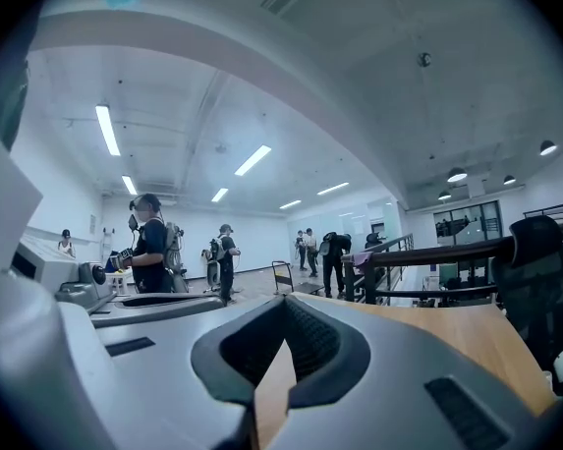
Operator: Which is nearer to us in this shot, pixel (254, 125) or pixel (191, 203)? Reply in plain English.
Robot: Pixel (254, 125) is the nearer one.
Operator: What's the distance to pixel (307, 164) from the camera position in m? Reply in plain English.
Robot: That's 4.49 m.
Operator: What's the depth of pixel (380, 193) in this frame in m? Reply in plain English.
Robot: 4.60 m or so.
Operator: Between pixel (366, 181) and pixel (241, 140), which is nearer the lens? Reply in plain English.
Robot: Pixel (241, 140) is closer.
Operator: the camera and pixel (179, 170) less than 8 m apart?
Robot: yes
